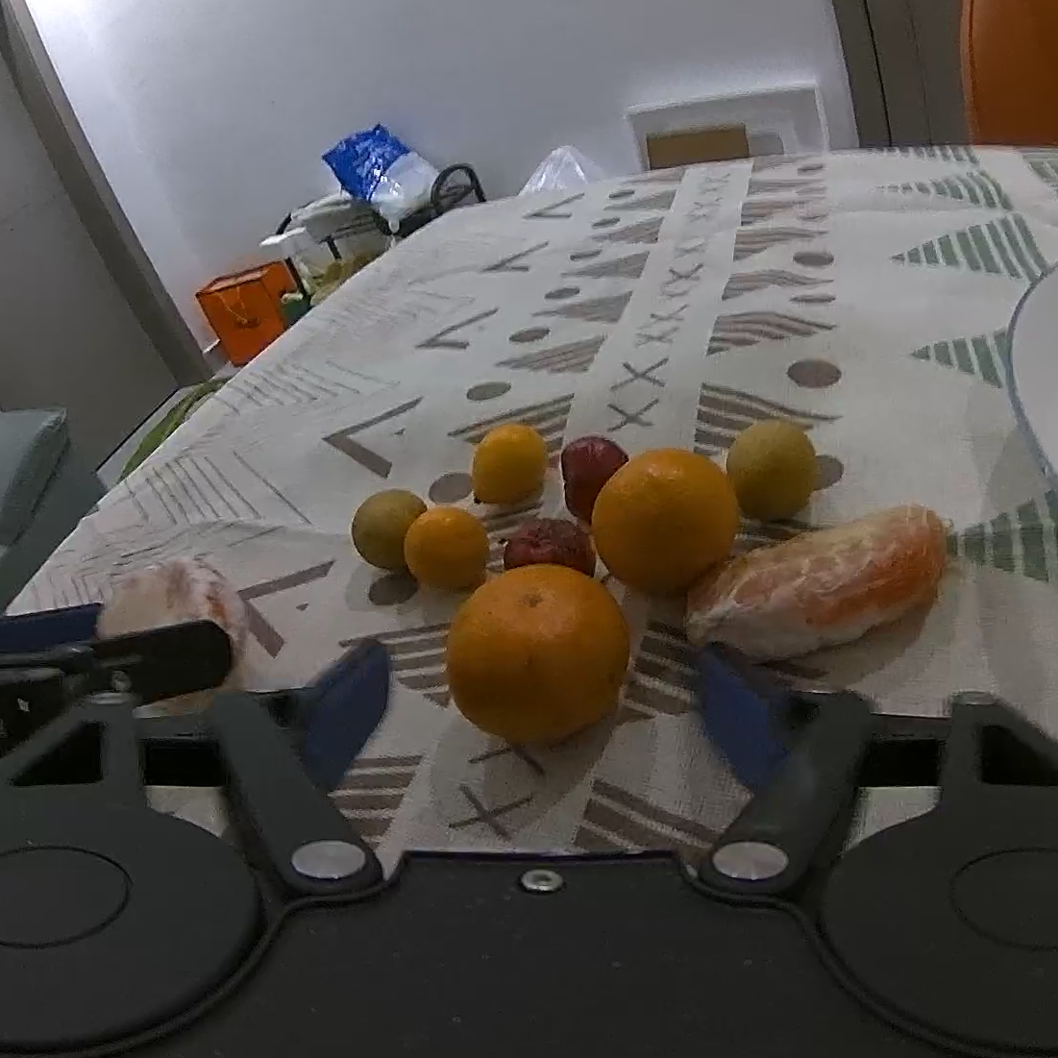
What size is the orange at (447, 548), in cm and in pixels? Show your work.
Actual span ≈ 2.5 cm
Opposite edges: (404, 548), (487, 548)
Span in the image = 487 - 404 = 83 px
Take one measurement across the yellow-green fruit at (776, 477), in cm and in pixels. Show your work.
Actual span ≈ 2.7 cm
Opposite edges: (756, 424), (791, 515)
Span in the image = √((791 - 756)² + (515 - 424)²) = 97 px
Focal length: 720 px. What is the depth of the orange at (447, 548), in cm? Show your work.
Distance = focal length · actual span / span in the image = 720 · 2.5 / 83 = 21.7 cm
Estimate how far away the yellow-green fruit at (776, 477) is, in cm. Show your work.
Distance = focal length · actual span / span in the image = 720 · 2.7 / 97 = 20.0 cm
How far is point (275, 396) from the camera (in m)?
0.369
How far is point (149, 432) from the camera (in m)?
2.426
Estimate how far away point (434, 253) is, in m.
0.481
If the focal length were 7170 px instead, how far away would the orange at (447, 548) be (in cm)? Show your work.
Distance = focal length · actual span / span in the image = 7170 · 2.5 / 83 = 216.0 cm
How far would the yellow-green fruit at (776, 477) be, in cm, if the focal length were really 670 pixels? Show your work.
Distance = focal length · actual span / span in the image = 670 · 2.7 / 97 = 18.6 cm
